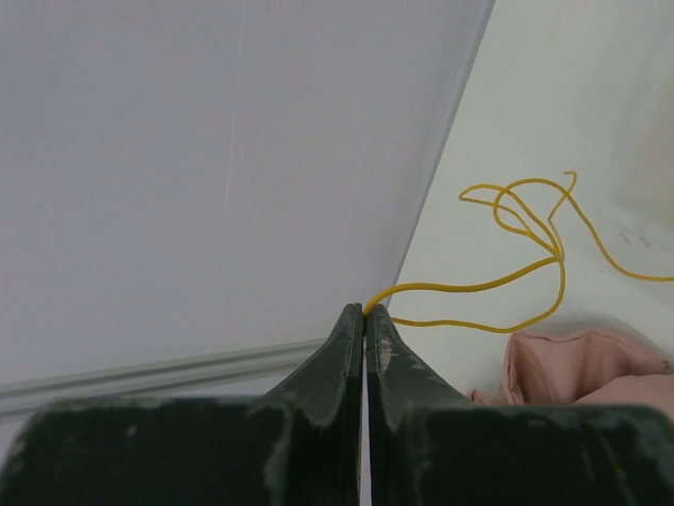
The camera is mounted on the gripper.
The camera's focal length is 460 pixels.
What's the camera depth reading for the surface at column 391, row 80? ~480 mm
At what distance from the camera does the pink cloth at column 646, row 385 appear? ~285 mm
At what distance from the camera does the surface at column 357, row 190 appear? ~544 mm
